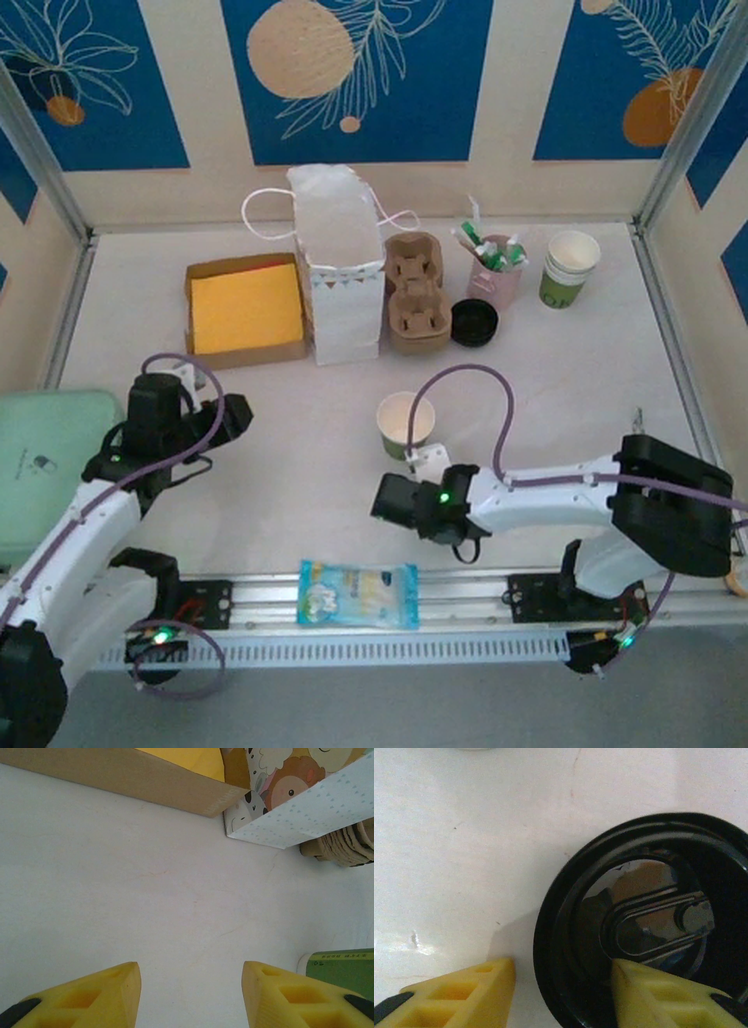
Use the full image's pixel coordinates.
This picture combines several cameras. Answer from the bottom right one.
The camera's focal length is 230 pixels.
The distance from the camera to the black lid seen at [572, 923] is 9.1 cm.
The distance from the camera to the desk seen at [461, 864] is 8.7 cm.
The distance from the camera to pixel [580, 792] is 9.3 cm.
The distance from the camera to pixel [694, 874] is 9.5 cm.
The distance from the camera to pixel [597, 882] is 9.3 cm.
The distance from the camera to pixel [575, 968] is 9.3 cm.
